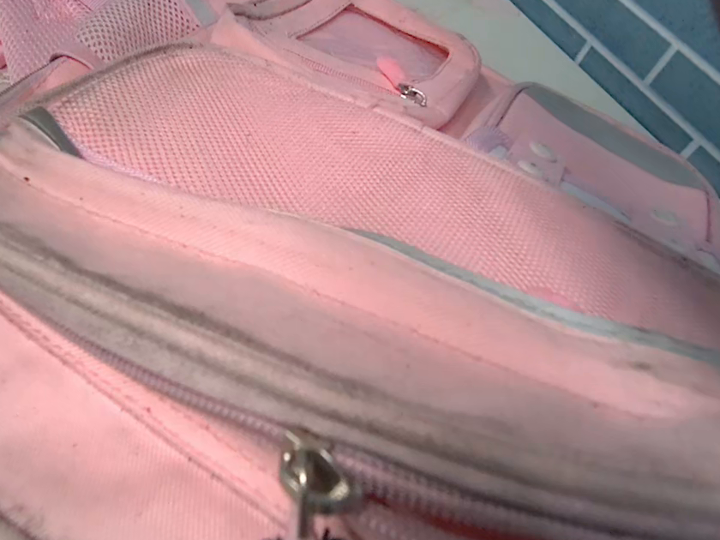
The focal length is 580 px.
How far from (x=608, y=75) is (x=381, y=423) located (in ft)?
1.735

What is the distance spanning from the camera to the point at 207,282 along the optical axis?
0.127m

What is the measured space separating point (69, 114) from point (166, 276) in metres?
0.068

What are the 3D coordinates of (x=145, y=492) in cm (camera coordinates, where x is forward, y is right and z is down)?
(10.3, -4.0, 3.8)

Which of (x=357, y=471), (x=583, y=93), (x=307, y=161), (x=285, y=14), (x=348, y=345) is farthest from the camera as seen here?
(x=583, y=93)

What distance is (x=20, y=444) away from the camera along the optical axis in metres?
0.111

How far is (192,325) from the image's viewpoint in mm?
115

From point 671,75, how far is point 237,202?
474mm

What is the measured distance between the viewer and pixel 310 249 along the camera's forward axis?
13.5 centimetres

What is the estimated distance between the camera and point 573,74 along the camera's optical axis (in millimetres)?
516

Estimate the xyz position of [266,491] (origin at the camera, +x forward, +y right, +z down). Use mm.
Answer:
(100, -17, 35)

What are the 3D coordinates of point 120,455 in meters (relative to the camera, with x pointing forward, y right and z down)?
(0.108, -0.046, 0.033)

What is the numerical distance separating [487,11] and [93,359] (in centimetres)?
50.6

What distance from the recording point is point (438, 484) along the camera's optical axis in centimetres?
10.5

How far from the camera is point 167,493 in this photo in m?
0.103

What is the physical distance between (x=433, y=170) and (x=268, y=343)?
7.7cm

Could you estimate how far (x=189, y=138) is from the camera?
16.0cm

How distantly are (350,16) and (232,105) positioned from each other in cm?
19.0

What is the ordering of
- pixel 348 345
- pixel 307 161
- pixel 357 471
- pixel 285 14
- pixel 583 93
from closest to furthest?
pixel 357 471, pixel 348 345, pixel 307 161, pixel 285 14, pixel 583 93

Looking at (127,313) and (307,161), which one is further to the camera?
(307,161)

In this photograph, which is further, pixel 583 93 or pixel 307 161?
pixel 583 93

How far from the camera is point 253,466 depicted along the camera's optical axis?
0.102 meters

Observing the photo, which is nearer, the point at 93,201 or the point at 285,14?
the point at 93,201
